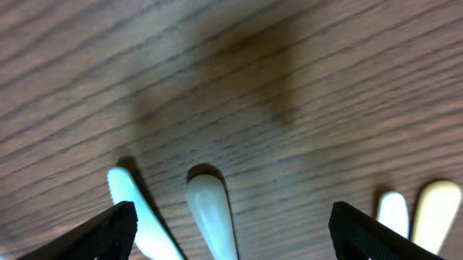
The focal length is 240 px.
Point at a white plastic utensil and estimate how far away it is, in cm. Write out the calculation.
Pixel: (206, 196)
Opposite edges: (196, 222), (229, 214)
Size in the image = sqrt((229 - 196)^2 + (222 - 214)^2) = 34 px
Actual size ≈ 2.0 cm
Depth = focal length * actual size / size in the image = 240 * 2.0 / 34 = 14.1 cm
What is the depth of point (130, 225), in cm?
9.1
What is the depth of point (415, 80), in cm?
11.7
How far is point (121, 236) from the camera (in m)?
0.083
